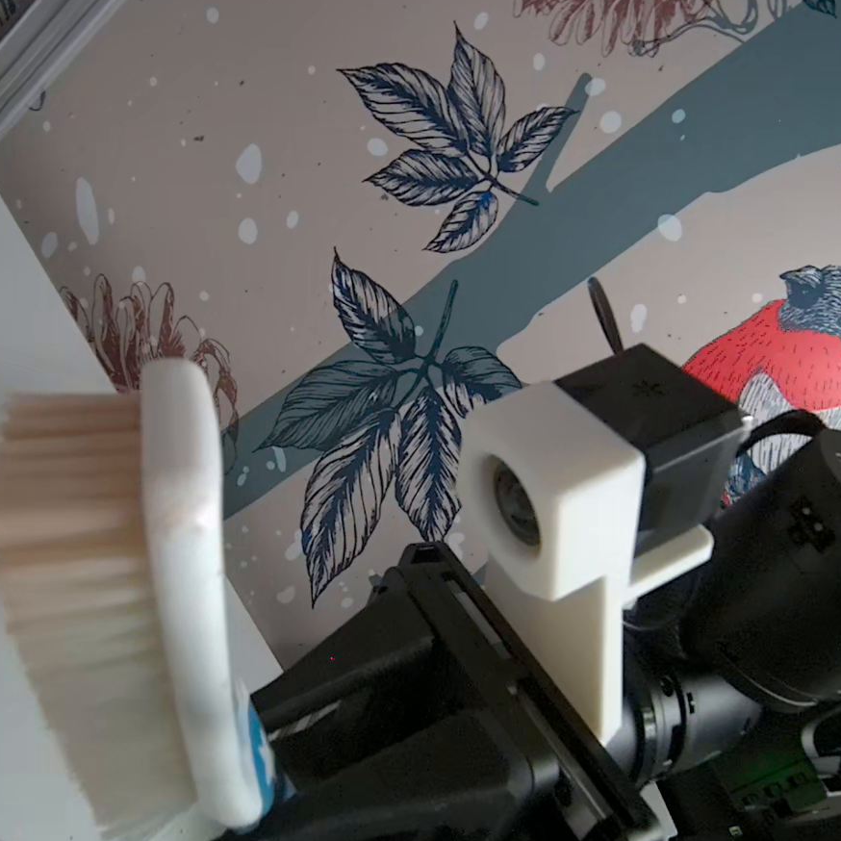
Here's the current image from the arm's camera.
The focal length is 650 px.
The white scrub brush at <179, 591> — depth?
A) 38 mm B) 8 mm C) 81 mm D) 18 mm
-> C
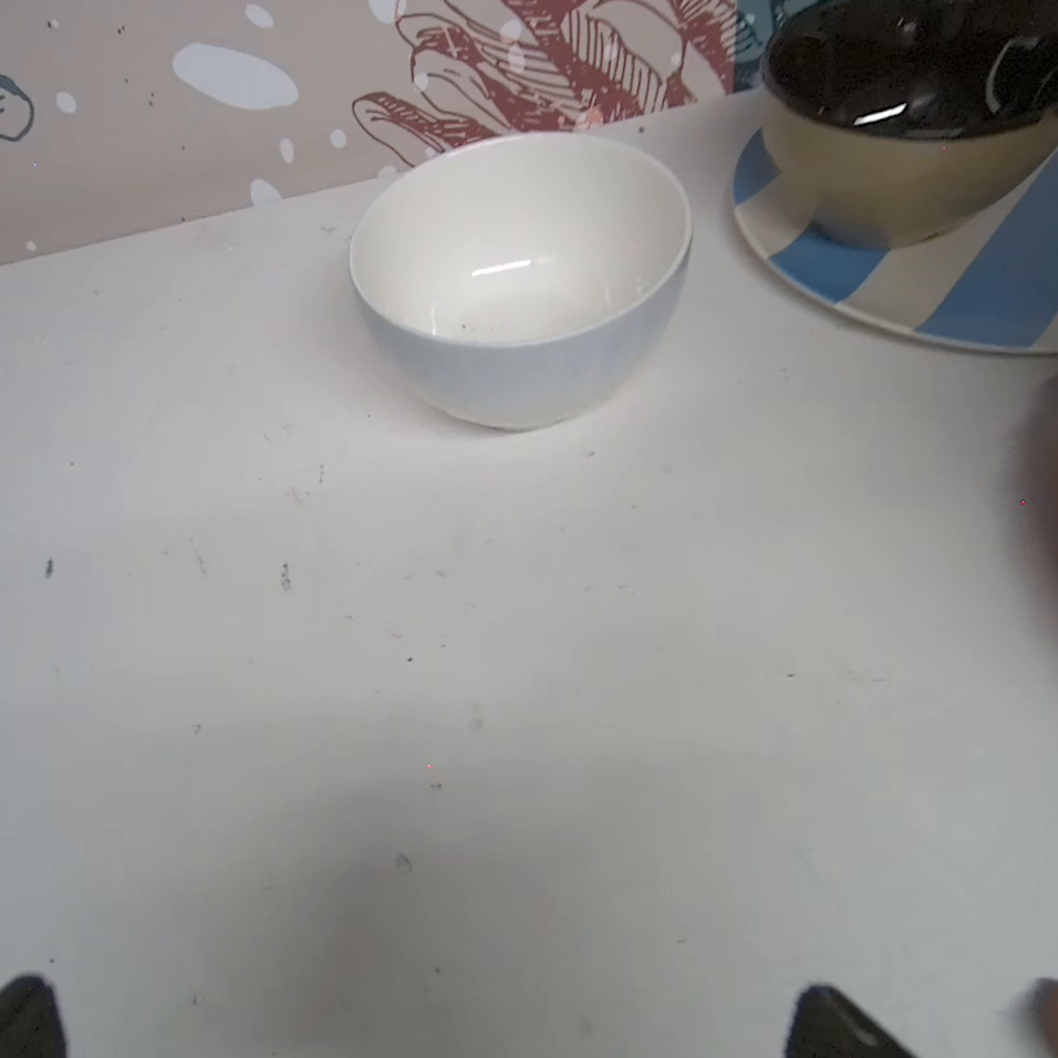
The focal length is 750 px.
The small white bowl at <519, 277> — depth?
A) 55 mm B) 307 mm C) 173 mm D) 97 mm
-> B
